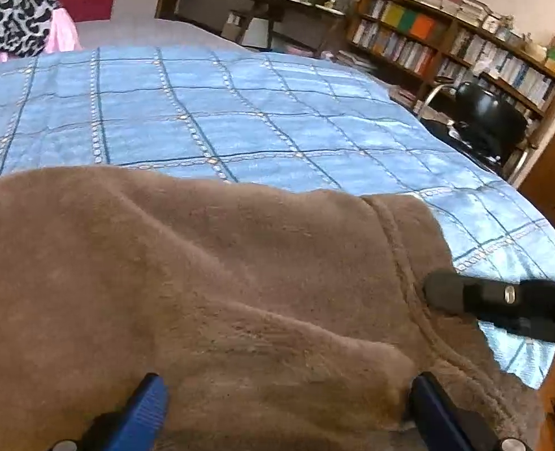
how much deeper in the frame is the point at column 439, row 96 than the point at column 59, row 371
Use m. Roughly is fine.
approx. 1.9 m
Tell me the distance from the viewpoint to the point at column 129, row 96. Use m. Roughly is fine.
approx. 0.5 m
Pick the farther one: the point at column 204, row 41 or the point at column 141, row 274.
the point at column 204, row 41
